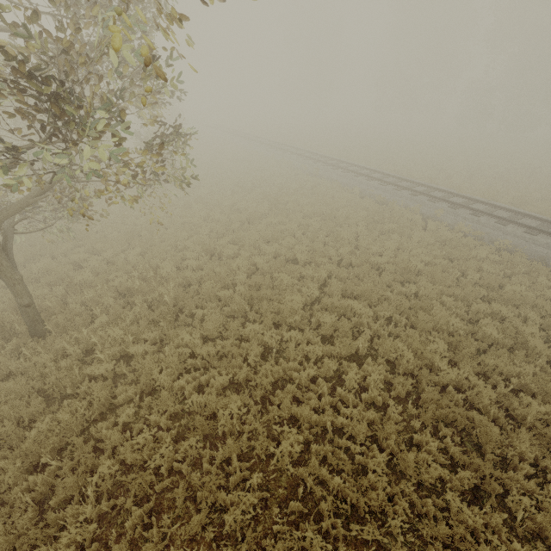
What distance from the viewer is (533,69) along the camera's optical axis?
30266 millimetres

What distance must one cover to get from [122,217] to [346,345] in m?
12.7

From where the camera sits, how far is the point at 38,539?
4316 millimetres

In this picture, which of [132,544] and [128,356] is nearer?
[132,544]

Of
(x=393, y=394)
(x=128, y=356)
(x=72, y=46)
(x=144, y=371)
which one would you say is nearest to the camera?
(x=72, y=46)

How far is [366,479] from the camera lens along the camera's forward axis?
494 cm

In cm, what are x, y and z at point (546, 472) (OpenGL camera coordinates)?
(534, -388, -544)

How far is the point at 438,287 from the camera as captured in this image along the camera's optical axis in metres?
9.52

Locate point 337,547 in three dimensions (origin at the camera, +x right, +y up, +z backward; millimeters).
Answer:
(1029, -4479, -4543)

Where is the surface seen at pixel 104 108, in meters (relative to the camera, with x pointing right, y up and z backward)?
(-2.25, 2.20, -3.63)

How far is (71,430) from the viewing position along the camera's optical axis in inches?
230

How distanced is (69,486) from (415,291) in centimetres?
1078

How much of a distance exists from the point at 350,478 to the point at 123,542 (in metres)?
4.02

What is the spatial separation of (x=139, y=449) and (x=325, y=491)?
12.6ft

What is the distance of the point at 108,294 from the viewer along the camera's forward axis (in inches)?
367

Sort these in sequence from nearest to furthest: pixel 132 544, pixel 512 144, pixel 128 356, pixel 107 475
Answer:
pixel 132 544, pixel 107 475, pixel 128 356, pixel 512 144

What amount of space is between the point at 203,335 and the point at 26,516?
15.5 ft

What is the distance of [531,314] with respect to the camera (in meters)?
8.65

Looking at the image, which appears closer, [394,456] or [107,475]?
[107,475]

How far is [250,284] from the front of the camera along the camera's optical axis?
32.3 feet

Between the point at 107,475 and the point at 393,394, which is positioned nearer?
the point at 107,475
